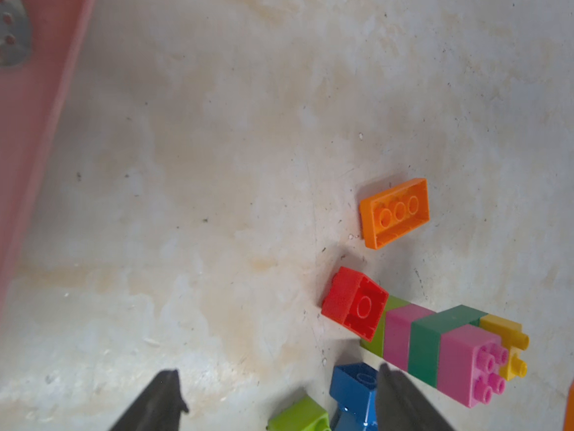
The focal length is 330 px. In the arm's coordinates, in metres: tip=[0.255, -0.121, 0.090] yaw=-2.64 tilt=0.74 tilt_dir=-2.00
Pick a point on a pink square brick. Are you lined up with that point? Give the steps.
Pink square brick: at (472, 359)
Going straight down, the gripper lands at: (174, 297)
Gap right in the picture ≈ 0.132 m
Gap up in the picture ≈ -0.037 m
Picture right, in the arm's axes = (cos(yaw), sin(yaw)) = (cos(-2.64), sin(-2.64)) = (-0.877, -0.481)
Picture up, in the arm's axes = (-sin(yaw), cos(yaw)) = (0.481, -0.877)
Move = gap right × picture right + gap up × picture up = 0.132 × (-0.877, -0.481) + (-0.037) × (0.481, -0.877) = (-0.134, -0.031) m
New position = tip + move = (0.255, -0.121) + (-0.134, -0.031) = (0.121, -0.152) m
Distance to move = √((-0.134)² + (-0.031)²) = 0.138 m
Lined up (within 0.02 m)? 0.138 ≥ 0.02, so no
